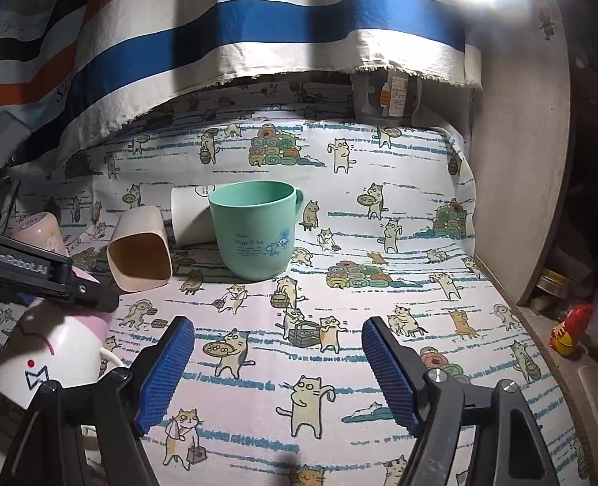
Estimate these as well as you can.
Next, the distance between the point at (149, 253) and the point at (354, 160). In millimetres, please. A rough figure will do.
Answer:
305
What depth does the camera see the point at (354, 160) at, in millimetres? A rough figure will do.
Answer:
373
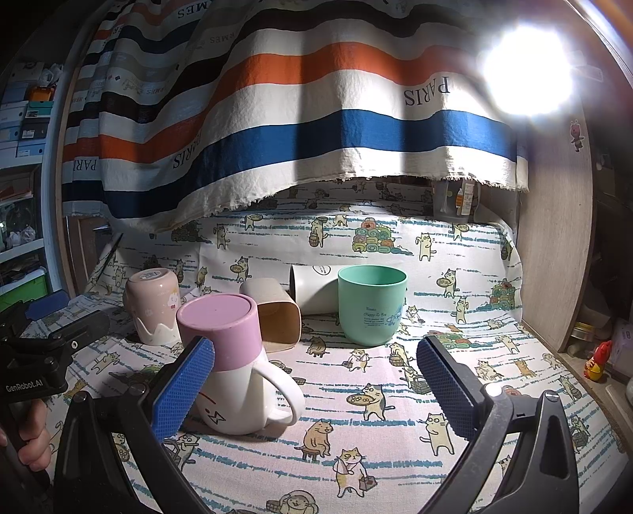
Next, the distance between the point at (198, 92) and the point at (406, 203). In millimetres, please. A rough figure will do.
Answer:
517
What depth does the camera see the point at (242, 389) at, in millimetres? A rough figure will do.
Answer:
156
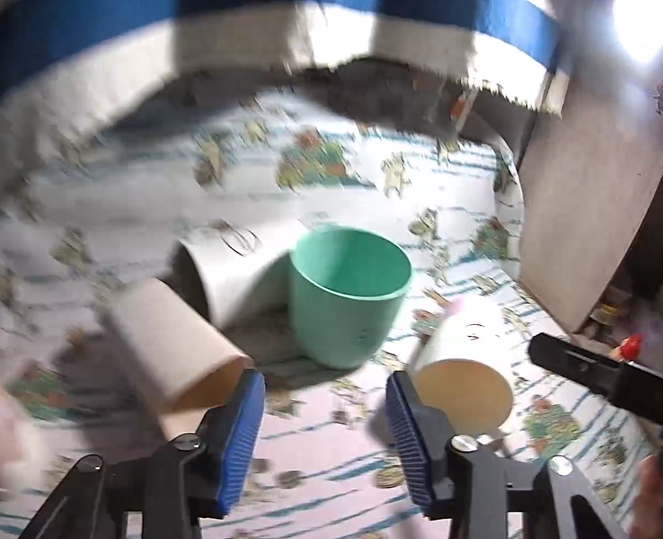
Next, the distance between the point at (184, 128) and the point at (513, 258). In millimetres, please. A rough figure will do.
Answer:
450
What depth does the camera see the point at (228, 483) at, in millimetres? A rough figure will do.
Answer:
65
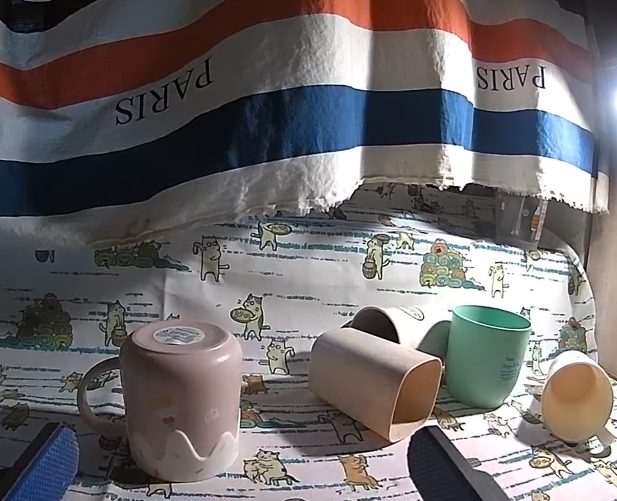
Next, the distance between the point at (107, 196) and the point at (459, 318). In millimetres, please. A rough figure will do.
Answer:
364
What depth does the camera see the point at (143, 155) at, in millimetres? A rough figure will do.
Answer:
358
